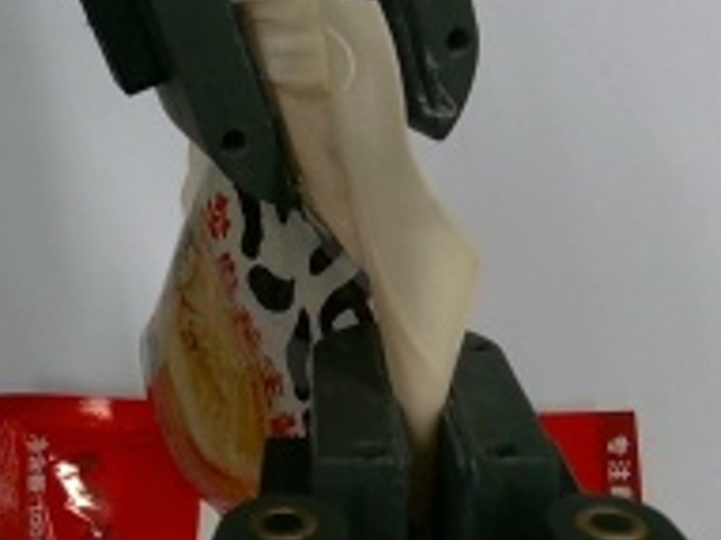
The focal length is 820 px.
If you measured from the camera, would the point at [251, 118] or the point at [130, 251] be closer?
point at [251, 118]
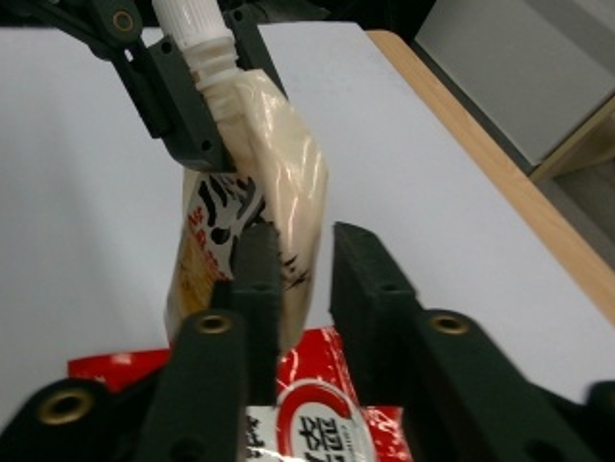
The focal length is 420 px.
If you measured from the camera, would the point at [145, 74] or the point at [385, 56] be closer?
point at [145, 74]
